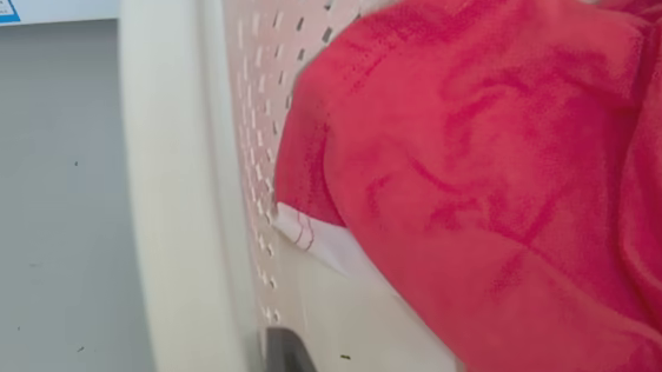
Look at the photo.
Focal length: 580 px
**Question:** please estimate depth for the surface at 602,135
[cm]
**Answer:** Roughly 24.4 centimetres

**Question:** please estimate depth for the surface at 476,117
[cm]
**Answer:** Roughly 23.8 centimetres

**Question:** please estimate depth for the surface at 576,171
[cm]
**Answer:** Roughly 24.2 centimetres

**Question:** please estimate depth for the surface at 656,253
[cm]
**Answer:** Roughly 22.3 centimetres

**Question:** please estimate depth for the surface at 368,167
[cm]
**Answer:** Roughly 22.0 centimetres

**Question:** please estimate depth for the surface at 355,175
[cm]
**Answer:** Roughly 21.8 centimetres

